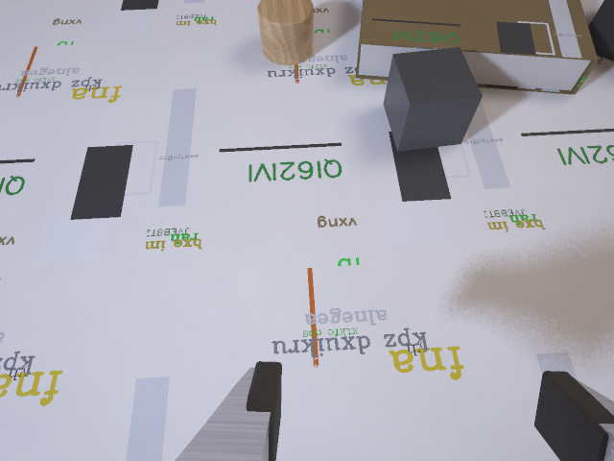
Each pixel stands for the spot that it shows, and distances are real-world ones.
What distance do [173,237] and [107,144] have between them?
0.238 ft

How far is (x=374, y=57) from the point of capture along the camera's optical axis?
0.807ft

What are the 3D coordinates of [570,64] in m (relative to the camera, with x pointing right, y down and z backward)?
(0.143, -0.090, -0.235)

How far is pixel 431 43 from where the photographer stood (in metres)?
0.235

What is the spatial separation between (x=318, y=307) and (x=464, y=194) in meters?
0.095

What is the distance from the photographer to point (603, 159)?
22.7cm

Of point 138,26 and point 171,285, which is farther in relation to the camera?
point 138,26

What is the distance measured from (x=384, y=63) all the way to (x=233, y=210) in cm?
12.3

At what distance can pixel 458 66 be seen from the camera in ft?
0.695

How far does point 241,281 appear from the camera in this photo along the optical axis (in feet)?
0.642

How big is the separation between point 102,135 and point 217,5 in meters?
0.126

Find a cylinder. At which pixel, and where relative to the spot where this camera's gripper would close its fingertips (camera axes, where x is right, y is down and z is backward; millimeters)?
(286, 30), offset (-38, -153, -131)

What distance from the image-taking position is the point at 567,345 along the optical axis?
180 millimetres

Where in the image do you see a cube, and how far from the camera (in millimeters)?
(430,98), 202 millimeters

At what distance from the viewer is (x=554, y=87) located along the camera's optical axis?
24.9 centimetres

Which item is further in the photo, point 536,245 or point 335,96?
point 335,96

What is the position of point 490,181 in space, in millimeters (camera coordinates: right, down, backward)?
(94, -25, -221)

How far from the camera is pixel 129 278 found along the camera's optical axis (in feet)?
0.646

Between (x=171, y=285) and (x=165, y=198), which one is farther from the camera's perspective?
(x=165, y=198)
